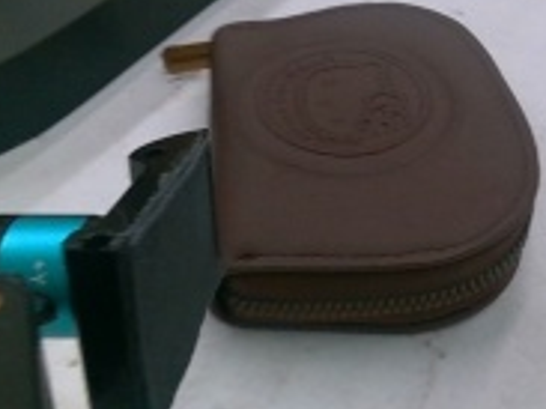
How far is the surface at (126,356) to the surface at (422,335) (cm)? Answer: 9.6 cm
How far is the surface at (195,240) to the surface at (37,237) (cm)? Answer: 2.2 cm
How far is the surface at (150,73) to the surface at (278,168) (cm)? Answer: 9.6 cm
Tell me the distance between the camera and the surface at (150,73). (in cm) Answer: 23.7 cm
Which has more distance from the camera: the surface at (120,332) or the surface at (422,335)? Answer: the surface at (422,335)
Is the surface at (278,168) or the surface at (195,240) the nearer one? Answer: the surface at (195,240)
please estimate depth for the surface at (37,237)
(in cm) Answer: 8.8 cm
